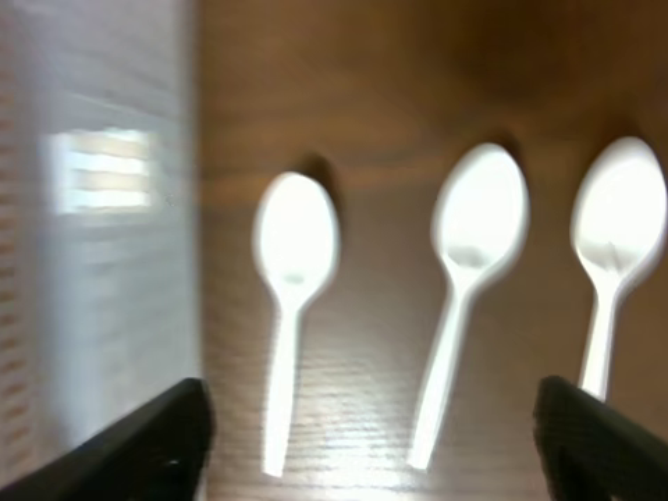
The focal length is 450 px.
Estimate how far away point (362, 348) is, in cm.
23.7
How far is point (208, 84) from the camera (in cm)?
23.5
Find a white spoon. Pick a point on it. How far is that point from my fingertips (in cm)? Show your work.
Where the fingertips would meet: pixel (365, 414), depth ≈ 9.5 cm
White spoon: pixel (479, 223), depth ≈ 22.1 cm
Forward = object depth - fingertip depth = 22.1 - 9.5 = 12.6 cm
Right of the fingertips ≈ 5.5 cm
Down from the fingertips ≈ -4.7 cm
Distance = √(forward² + right² + down²) = √(12.6² + 5.5² + (-4.7)²) = 14.5 cm
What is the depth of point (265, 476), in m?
0.254
